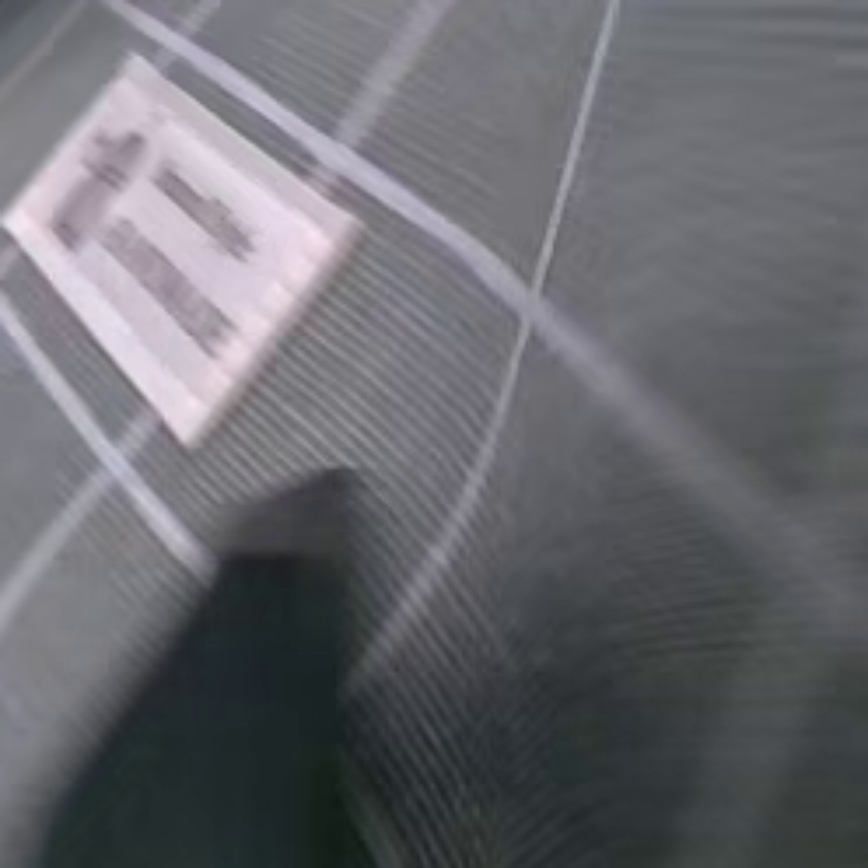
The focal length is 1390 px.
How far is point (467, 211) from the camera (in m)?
0.12
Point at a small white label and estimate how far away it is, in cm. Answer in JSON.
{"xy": [183, 243], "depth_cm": 13.9}
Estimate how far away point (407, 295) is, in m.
0.12
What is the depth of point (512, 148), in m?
0.12
